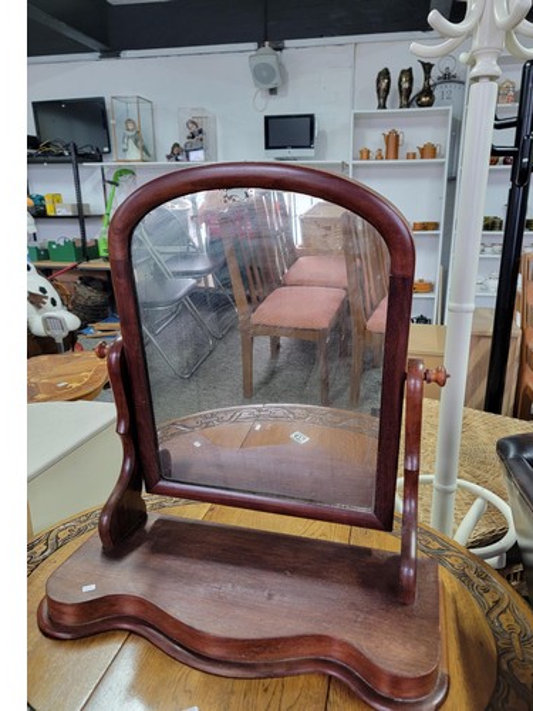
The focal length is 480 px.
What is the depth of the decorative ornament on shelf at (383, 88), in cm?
336.7
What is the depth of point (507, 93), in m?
3.234
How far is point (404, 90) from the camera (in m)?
3.348
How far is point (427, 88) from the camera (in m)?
3.326
